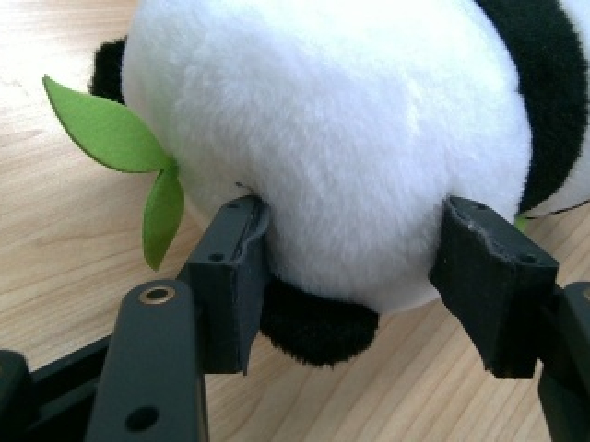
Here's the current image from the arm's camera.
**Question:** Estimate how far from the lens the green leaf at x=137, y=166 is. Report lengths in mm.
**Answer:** Depth: 113 millimetres.

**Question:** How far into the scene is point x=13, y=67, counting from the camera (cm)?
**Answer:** Around 20.5 centimetres.

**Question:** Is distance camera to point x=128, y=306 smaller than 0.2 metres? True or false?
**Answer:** True

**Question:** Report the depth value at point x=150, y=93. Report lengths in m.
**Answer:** Maybe 0.118 metres.

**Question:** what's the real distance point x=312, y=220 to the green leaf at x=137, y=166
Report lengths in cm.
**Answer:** Around 5.2 centimetres.

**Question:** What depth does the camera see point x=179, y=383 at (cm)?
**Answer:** Roughly 5.2 centimetres from the viewpoint.

